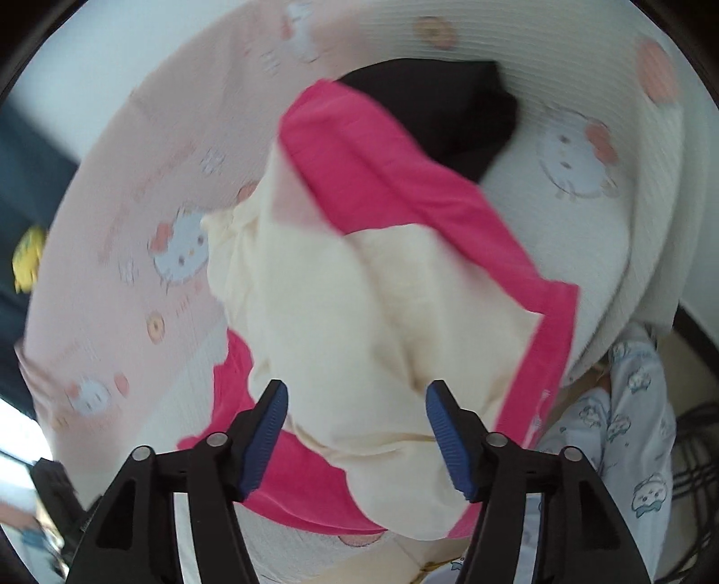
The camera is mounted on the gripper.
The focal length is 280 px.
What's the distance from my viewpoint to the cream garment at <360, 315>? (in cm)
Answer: 16.1 cm
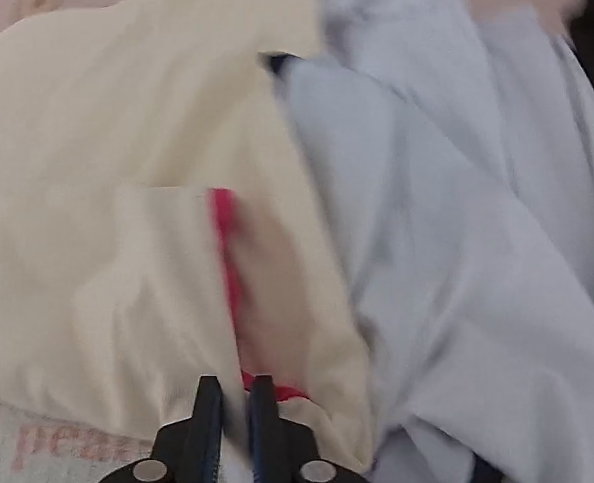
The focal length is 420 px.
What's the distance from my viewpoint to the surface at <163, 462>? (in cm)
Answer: 7.4 cm
